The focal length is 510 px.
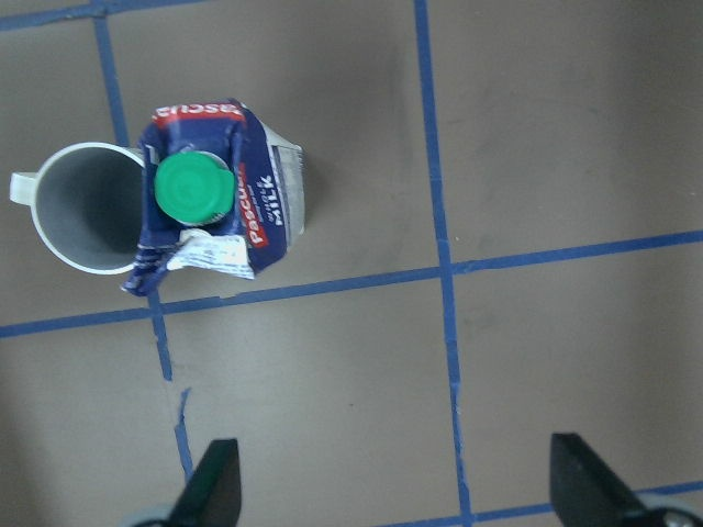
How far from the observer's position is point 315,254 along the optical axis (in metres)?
0.423

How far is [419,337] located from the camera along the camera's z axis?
1.442 feet

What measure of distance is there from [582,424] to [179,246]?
1.305 feet

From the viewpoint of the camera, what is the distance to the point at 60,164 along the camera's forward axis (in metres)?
0.321

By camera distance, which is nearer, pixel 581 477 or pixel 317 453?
pixel 581 477

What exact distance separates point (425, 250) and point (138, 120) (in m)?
0.252

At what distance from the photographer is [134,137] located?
1.319ft

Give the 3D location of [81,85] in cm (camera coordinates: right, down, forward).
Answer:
(-21.5, -13.6, 39.3)

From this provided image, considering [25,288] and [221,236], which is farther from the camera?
[25,288]

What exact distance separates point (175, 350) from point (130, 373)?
0.148 feet

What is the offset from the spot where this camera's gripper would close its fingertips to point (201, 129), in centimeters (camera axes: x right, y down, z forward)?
(-8.3, -12.0, 7.4)

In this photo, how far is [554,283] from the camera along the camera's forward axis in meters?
0.433

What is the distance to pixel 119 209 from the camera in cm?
40.6

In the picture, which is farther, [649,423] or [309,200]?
[649,423]

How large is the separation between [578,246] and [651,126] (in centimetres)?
11.2

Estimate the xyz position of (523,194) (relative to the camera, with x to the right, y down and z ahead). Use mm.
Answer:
(136, -54, 418)

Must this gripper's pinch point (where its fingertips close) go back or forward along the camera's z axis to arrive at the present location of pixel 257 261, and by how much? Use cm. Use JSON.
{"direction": "forward", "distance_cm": 8.0}

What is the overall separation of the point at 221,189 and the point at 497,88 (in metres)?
0.269

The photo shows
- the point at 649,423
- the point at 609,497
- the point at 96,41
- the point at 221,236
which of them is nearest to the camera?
the point at 609,497

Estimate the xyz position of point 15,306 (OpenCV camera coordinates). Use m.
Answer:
(-0.288, 0.039, 0.425)

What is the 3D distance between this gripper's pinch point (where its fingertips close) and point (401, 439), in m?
0.316

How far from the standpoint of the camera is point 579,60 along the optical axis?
0.399 m

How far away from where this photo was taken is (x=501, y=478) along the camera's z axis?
46.8cm

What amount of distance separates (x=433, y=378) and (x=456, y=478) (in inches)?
4.00

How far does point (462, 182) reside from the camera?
0.415 meters

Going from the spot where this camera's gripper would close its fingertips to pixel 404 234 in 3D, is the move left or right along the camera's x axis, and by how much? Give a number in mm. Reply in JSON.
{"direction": "right", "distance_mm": 28}

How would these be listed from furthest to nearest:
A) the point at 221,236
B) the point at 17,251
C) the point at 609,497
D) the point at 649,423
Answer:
the point at 649,423 → the point at 17,251 → the point at 221,236 → the point at 609,497
